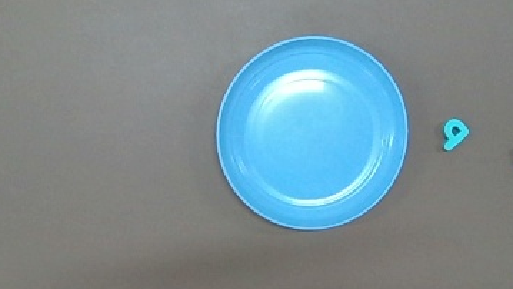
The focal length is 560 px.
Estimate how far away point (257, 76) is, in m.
0.567
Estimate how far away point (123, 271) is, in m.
0.609
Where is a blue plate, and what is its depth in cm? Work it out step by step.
Pixel: (313, 115)
Edges: (312, 36), (312, 229)
Span in pixels = 229 − 36 = 193 px
Physical span ≈ 19.7 cm
Depth = focal length × physical span / span in pixels = 560 × 19.7 / 193 = 57.2 cm
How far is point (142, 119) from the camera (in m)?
0.585
